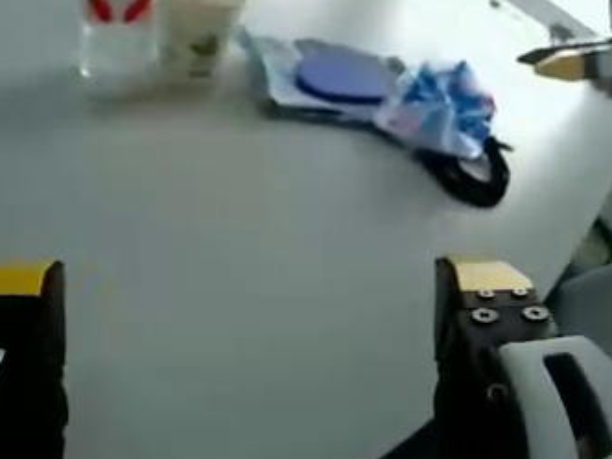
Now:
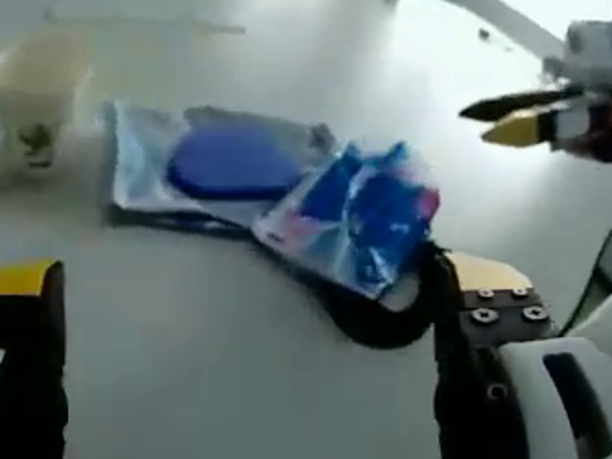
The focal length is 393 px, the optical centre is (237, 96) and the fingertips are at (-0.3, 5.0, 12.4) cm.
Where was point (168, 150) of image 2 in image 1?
[291, 68]
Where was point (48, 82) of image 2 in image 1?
out of view
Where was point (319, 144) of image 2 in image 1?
[395, 69]
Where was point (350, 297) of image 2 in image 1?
[453, 170]
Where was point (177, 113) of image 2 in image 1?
[289, 42]
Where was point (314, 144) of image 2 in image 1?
[391, 69]
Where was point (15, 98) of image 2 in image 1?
[193, 10]
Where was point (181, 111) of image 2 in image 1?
[291, 41]
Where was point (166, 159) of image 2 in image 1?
[293, 74]
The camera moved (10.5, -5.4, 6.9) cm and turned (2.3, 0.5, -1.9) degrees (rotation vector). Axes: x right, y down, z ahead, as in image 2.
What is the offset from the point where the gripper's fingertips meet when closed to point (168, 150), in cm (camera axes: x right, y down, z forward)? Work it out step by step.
In image 1: (291, 68)
Lens distortion: small
Corrected for the turn = (291, 68) rotated by (-2.3, -0.5, 1.9) degrees = (288, 86)
Disparity in x = 288 - 168 = 120 px
Pixels from centre = 288 - 237 = 51 px
Depth = (focal length * move right - pixels from centre * move ahead) / disparity = (393 * 10.5 - 51 * 6.9) / 120 = (4126.5 - 351.9) / 120 = 3774.6 / 120 = 31.5 cm
Right of the camera = (x - centre x) * depth / focal length = (168 - 237) * 31.5 / 393 = -5.5 cm
Down from the camera = (y - centre y) * depth / focal length = (150 - 96) * 31.5 / 393 = 4.3 cm
Offset = (right, down, depth) - fingertips = (-5.5, 4.3, 31.5) - (-0.3, 5.0, 12.4) = (-5.2, -0.7, 19.1) cm
If I closed now, would that point be between the fingertips? no
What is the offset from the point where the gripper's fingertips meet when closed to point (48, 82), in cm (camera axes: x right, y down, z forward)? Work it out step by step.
In image 1: out of view, so can't triangulate
Depth: about 26.3 cm
Right of the camera: about -13.8 cm
Down from the camera: about -1.1 cm
Offset = (right, down, depth) - fingertips = (-13.8, -1.1, 26.3) - (-0.3, 5.0, 12.4) = (-13.5, -6.1, 13.9) cm
If I closed now, would that point be between the fingertips? no
